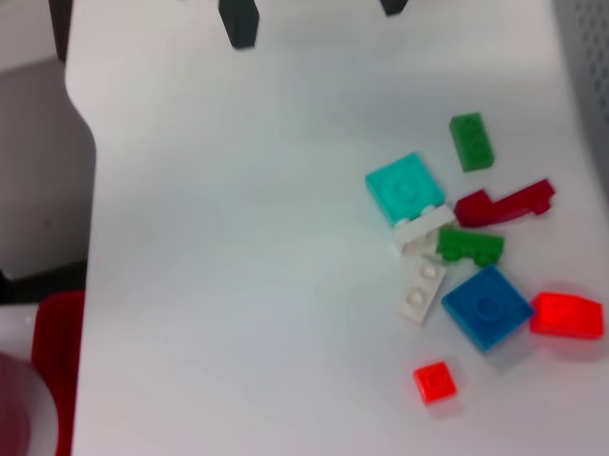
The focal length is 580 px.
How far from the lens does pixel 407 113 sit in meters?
0.344

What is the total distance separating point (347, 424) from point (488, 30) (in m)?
0.251

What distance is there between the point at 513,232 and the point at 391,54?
136 millimetres

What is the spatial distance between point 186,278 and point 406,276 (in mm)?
118

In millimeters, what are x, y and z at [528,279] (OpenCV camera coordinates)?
(114, 26, 298)

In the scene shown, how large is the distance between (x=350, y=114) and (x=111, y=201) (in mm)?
149

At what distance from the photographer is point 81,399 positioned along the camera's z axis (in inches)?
11.53

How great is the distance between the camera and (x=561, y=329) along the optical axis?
0.275 meters

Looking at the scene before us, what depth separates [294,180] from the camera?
0.332 m

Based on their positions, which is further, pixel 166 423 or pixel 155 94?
pixel 155 94

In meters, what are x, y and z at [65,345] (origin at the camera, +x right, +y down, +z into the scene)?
(-0.335, 0.165, 0.822)

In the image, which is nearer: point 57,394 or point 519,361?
point 519,361

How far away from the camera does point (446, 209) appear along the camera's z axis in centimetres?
30.1

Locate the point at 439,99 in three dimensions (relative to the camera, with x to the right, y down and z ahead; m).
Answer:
(0.080, -0.076, 0.345)

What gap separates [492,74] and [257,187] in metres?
0.157

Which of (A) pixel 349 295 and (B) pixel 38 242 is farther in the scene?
(B) pixel 38 242

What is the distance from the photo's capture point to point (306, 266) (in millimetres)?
311

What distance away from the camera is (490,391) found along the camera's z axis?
27.7cm

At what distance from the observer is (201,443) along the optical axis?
0.915ft

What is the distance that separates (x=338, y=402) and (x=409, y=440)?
3.7cm

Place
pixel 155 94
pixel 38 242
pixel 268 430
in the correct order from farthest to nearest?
pixel 38 242
pixel 155 94
pixel 268 430

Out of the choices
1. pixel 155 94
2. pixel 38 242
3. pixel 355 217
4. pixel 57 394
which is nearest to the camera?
pixel 355 217

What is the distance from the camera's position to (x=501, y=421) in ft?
0.893
